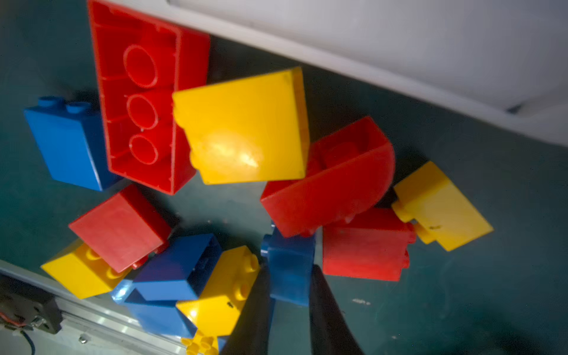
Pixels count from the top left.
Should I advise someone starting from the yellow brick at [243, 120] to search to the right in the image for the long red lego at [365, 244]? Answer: yes
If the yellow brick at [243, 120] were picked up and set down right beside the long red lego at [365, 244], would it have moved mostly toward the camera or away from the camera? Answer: away from the camera
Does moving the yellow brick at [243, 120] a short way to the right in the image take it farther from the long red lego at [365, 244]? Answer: no
